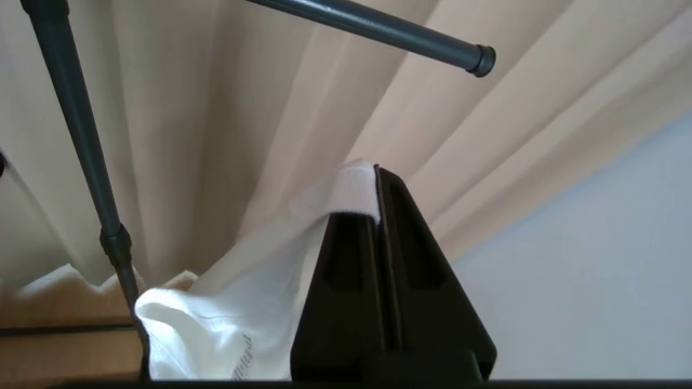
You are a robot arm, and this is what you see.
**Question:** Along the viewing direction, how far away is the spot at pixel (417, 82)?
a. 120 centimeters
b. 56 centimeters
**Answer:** b

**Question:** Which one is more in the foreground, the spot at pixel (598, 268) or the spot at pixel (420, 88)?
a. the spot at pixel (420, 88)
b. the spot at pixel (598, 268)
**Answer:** a

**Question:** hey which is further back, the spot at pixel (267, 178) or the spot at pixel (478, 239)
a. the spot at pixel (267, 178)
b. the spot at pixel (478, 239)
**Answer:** b

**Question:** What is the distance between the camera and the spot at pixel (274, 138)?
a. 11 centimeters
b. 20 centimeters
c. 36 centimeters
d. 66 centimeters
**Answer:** d

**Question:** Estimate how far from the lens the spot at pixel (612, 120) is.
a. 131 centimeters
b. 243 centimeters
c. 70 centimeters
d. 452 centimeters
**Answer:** c

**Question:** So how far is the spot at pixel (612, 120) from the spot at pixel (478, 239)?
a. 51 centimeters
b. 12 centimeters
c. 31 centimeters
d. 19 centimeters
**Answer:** a

